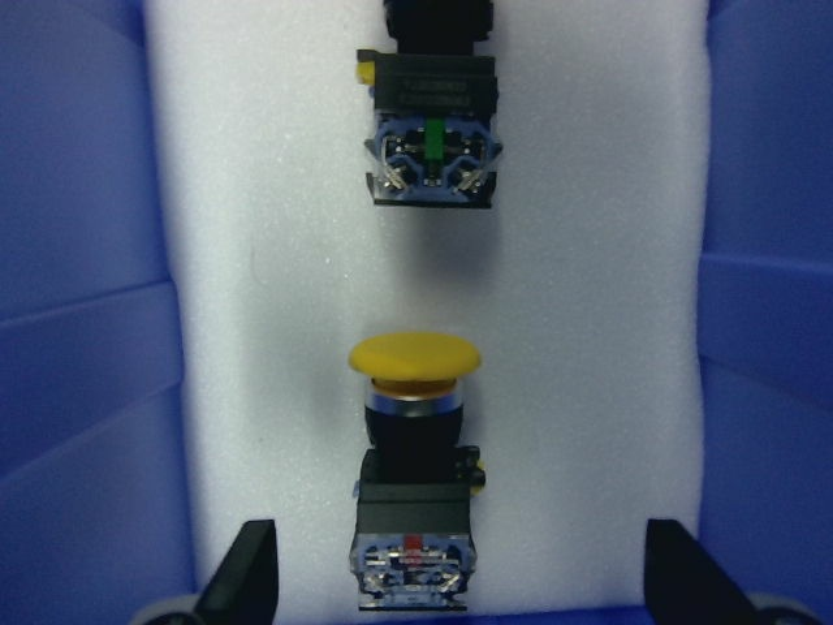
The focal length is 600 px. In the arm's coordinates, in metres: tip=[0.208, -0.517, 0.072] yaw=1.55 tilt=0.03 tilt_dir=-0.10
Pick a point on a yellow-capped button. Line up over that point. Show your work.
Yellow-capped button: pixel (404, 357)
Going straight down, the gripper lands at: (462, 502)
Error right in the picture ≈ -0.017 m
Error up in the picture ≈ 0.042 m
Picture right, in the arm's axes = (cos(yaw), sin(yaw)) = (cos(1.55), sin(1.55)) = (0.021, 1.000)
Picture up, in the arm's axes = (-sin(yaw), cos(yaw)) = (-1.000, 0.021)
Move = error right × picture right + error up × picture up = -0.017 × (0.021, 1.000) + 0.042 × (-1.000, 0.021) = (-0.042, -0.016) m
Target = tip + move = (0.208, -0.517) + (-0.042, -0.016) = (0.166, -0.533) m
Length of the move = √((-0.042)² + (-0.016)²) = 0.045 m
Already lined up (within 0.02 m)? 0.045 ≥ 0.02, so no
